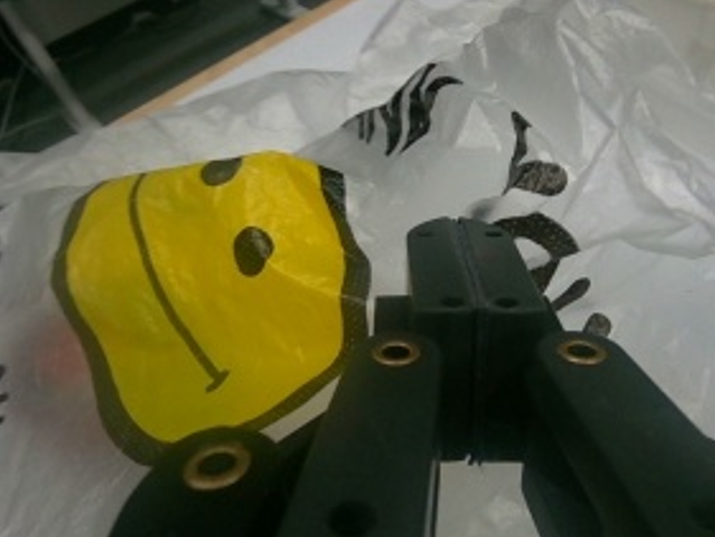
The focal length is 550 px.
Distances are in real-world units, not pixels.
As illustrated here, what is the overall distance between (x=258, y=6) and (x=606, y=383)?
2197mm

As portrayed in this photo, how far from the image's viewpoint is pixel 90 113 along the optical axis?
1687 millimetres

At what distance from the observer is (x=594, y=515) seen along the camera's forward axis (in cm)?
5.7

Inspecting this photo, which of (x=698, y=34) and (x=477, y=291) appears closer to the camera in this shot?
(x=477, y=291)

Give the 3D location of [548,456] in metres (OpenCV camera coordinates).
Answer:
(0.026, 0.026, 0.072)

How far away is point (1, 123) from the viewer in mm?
1749

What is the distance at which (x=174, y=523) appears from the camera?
0.05 meters

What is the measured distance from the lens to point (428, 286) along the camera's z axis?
91 millimetres

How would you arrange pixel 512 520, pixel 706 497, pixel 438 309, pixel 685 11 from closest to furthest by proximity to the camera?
pixel 706 497 → pixel 438 309 → pixel 512 520 → pixel 685 11

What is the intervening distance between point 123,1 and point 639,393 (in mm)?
1945

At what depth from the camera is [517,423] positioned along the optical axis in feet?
0.28

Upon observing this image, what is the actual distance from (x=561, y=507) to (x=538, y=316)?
28mm

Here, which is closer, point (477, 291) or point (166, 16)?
point (477, 291)

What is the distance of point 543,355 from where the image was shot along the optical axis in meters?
0.07

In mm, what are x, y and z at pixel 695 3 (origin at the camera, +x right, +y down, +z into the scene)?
(172, -135, 265)

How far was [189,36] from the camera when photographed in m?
1.95

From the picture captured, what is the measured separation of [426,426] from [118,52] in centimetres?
218.4
